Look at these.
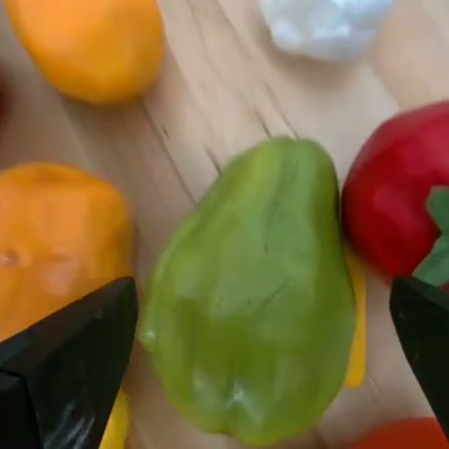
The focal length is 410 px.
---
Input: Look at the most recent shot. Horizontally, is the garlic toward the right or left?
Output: right
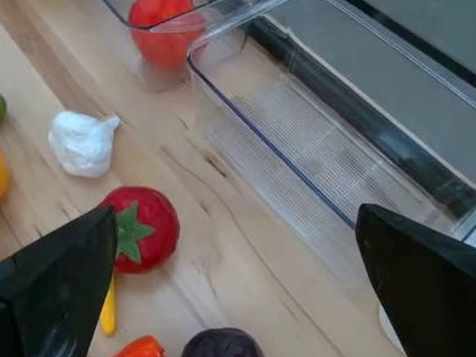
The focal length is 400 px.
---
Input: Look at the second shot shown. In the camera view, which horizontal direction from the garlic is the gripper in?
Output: right
